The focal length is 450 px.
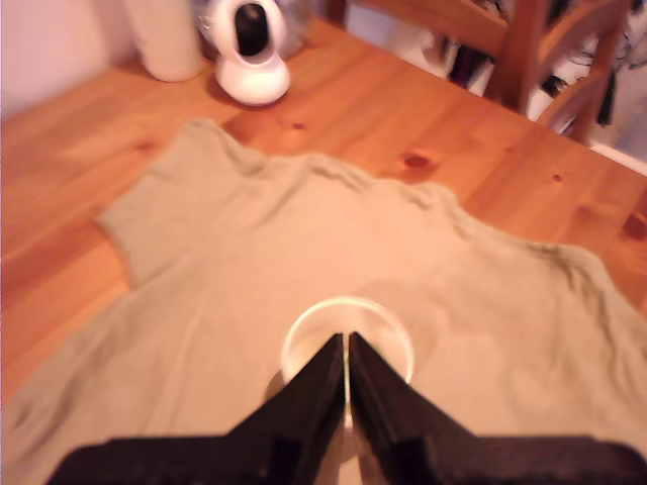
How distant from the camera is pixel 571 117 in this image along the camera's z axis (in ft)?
2.533

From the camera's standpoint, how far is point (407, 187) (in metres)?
0.455

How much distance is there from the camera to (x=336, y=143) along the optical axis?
512 millimetres

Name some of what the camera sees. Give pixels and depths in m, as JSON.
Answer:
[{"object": "table", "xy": [61, 132], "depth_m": 0.504}]

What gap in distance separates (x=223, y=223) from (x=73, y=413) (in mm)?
196

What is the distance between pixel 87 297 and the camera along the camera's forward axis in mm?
393

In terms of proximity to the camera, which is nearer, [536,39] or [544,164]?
[544,164]

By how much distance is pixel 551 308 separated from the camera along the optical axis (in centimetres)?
39.4

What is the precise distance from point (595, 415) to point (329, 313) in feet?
0.725

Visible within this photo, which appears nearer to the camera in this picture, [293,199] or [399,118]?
[293,199]

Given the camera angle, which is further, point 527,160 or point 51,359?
point 527,160

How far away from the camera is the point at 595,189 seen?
0.486 meters

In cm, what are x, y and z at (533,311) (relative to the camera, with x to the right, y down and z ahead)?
(17.7, 5.6, 39.4)

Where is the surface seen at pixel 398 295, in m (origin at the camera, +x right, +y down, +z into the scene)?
(0.063, 0.043, 0.401)

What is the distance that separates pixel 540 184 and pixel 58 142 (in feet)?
1.704

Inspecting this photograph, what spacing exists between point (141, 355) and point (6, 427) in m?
0.098

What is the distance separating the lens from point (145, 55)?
54.7cm

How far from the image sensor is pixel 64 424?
32.9cm
